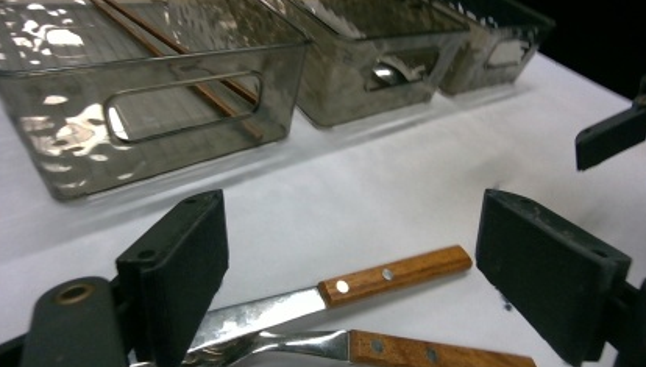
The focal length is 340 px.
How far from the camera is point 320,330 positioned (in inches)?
6.35

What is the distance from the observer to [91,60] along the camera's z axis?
0.270 m

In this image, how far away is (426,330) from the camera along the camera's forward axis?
173 millimetres

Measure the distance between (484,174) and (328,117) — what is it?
0.139 m

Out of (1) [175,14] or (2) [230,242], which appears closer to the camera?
(2) [230,242]

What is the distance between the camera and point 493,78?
394mm

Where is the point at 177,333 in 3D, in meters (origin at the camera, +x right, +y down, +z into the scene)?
(-0.030, 0.031, 0.069)

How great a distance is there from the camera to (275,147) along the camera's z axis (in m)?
0.249

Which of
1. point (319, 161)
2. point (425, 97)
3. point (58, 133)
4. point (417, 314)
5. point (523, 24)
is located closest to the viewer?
point (58, 133)

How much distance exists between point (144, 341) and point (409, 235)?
17.6 centimetres

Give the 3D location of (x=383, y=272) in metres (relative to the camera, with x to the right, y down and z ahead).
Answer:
(0.031, 0.046, 0.176)

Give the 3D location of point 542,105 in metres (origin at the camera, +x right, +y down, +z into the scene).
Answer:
(0.271, -0.096, 0.414)

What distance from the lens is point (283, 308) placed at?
0.153m

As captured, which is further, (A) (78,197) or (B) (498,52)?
(B) (498,52)

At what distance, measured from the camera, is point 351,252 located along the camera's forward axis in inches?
7.80

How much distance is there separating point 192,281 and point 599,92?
2.052 ft

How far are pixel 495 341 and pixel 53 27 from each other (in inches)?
16.05

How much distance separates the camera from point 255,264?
7.04 inches

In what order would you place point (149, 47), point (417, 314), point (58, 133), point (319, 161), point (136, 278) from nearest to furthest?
point (136, 278)
point (58, 133)
point (417, 314)
point (319, 161)
point (149, 47)

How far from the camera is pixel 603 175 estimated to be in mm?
326

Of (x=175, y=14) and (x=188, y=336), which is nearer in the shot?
(x=188, y=336)

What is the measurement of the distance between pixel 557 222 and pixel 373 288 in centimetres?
11.1

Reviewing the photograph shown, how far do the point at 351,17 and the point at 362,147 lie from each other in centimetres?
24.1
